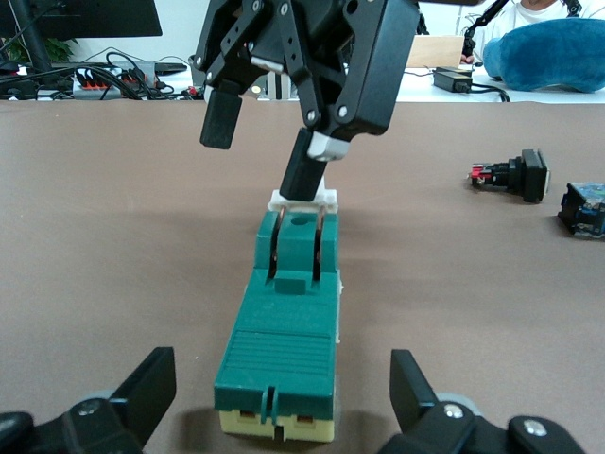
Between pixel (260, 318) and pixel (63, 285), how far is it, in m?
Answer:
Around 0.146 metres.
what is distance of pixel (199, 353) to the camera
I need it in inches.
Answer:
Around 7.0 inches.
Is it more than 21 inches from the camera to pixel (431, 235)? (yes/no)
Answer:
No.
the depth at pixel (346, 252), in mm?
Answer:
Around 254 millimetres.
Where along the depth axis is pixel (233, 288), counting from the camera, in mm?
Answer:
Around 221 millimetres.
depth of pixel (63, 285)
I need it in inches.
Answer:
Around 8.8 inches.
